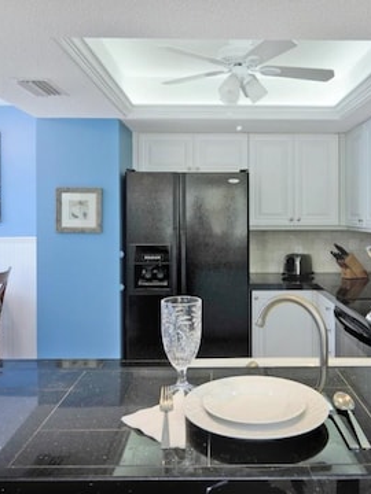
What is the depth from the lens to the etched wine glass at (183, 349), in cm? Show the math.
Edge pixels: (181, 295), (181, 391)
Actual size across the view ≈ 21.3 cm
Size in the image = 391 − 295 = 96 px
Focal length ≈ 430 px
Distance = focal length × actual size ÷ size in the image = 430 × 21.3 ÷ 96 = 95.4 cm
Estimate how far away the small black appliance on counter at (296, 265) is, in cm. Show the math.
Edge pixels: (282, 272), (314, 272)
Actual size across the view ≈ 29.3 cm
Size in the image = 314 − 282 = 32 px
Distance = focal length × actual size ÷ size in the image = 430 × 29.3 ÷ 32 = 393.7 cm
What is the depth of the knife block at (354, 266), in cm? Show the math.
Edge pixels: (341, 273), (367, 273)
Actual size across the view ≈ 23.0 cm
Size in the image = 367 − 341 = 26 px
Distance = focal length × actual size ÷ size in the image = 430 × 23.0 ÷ 26 = 380.4 cm
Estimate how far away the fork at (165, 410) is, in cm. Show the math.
Edge pixels: (168, 385), (162, 447)
Actual size across the view ≈ 12.3 cm
Size in the image = √((168 − 162)² + (447 − 385)²) = 62 px
Distance = focal length × actual size ÷ size in the image = 430 × 12.3 ÷ 62 = 85.3 cm
